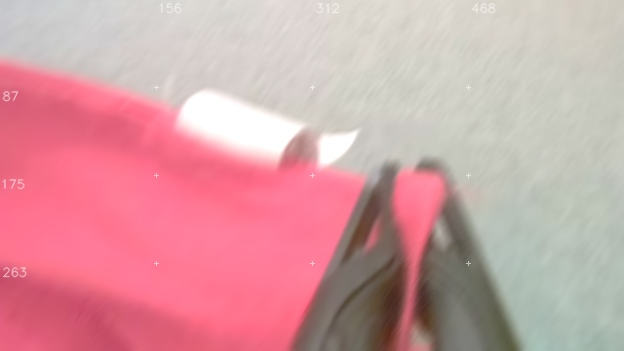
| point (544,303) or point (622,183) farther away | point (622,183) |
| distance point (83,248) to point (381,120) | 107 millimeters |
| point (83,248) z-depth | 148 millimeters |
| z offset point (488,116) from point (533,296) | 47 millimeters |
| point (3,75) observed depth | 162 millimeters |
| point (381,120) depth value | 204 millimeters |
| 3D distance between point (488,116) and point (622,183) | 55 millimeters |
